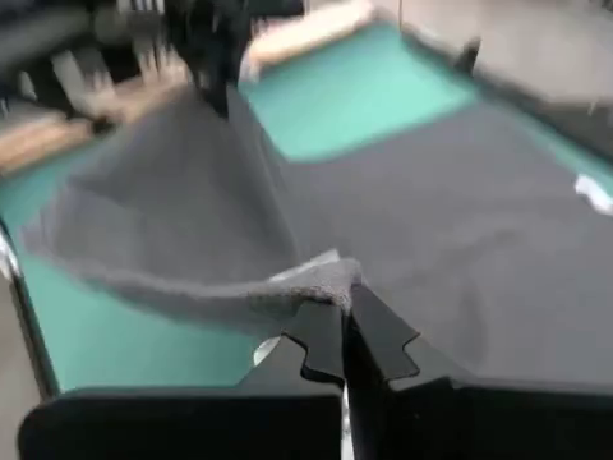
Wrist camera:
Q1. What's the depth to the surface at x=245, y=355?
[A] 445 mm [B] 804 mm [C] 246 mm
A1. [A]

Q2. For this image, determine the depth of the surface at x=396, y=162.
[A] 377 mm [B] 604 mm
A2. [B]

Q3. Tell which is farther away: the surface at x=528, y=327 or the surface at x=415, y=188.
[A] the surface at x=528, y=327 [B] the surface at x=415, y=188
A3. [B]

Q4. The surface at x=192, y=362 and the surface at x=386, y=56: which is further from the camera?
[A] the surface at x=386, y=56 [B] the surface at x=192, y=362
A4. [A]

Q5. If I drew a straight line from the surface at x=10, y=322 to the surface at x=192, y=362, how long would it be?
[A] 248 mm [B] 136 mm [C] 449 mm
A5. [A]

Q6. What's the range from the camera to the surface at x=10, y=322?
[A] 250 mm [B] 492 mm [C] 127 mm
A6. [B]

